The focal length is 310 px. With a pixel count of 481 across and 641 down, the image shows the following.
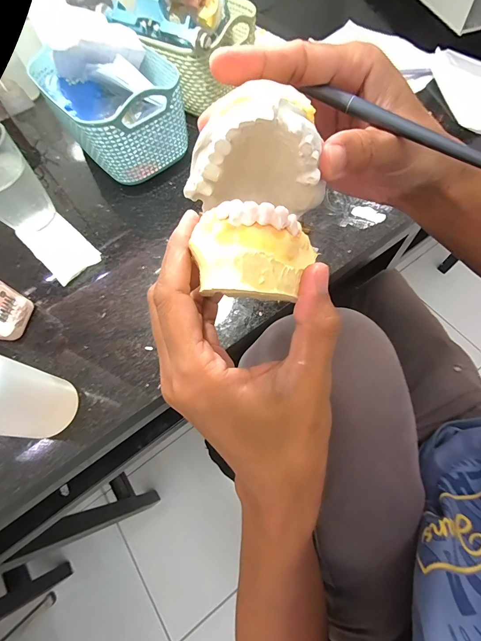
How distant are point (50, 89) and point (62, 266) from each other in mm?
207

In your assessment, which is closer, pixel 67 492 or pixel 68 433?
pixel 68 433

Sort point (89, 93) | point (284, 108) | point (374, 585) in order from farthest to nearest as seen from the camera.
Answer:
point (89, 93) > point (374, 585) > point (284, 108)

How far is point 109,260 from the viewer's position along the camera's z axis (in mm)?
318

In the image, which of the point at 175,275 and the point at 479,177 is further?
the point at 479,177

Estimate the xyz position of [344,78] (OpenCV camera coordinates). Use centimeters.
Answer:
(5.5, -12.8, 15.9)

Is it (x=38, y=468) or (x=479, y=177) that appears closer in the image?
(x=479, y=177)

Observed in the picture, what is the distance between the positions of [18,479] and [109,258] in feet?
0.678

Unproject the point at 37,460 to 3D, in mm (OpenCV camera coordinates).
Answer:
(-160, 110, 246)

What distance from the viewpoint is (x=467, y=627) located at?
19.3cm

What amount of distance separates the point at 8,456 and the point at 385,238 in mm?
389

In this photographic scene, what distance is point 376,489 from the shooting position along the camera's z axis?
213 mm

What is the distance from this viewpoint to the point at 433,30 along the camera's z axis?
18.37 inches

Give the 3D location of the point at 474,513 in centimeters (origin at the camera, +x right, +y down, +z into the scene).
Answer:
(19.9, 16.4, 26.6)

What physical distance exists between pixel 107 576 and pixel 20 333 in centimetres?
104.3

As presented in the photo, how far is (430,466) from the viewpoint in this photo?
1.165ft

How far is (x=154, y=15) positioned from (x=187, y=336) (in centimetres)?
37.7

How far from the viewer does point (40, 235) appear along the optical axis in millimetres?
334

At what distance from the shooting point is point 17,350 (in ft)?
0.941

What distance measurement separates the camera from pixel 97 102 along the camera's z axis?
0.376 metres

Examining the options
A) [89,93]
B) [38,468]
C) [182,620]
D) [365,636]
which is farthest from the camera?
[182,620]

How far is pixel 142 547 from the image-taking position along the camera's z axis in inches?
34.63

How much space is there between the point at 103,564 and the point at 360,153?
4.148ft
